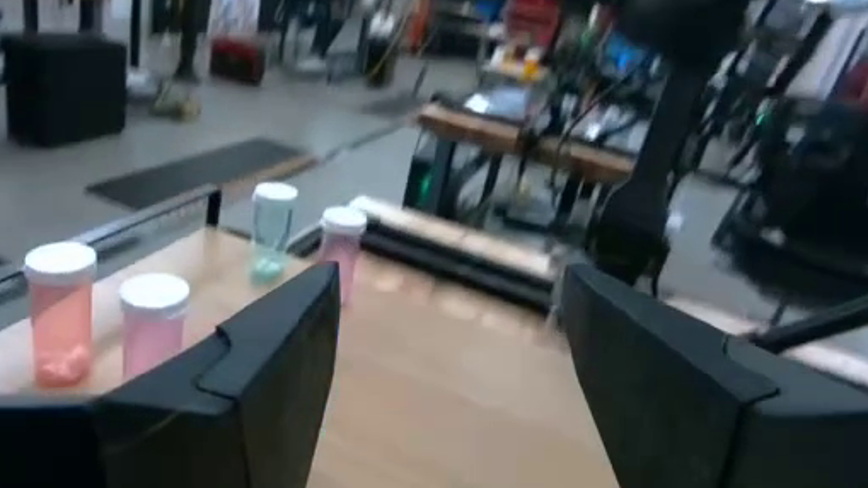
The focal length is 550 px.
Q1. Does the pink vial at <60, 263> fall inside the left half of the frame?
A1. yes

Q2. Seen from the camera, does reaching the pink vial at <60, 263> from its left put the hand between the pink bottle at <345, 220> and the pink vial at <60, 263>?
A2. no

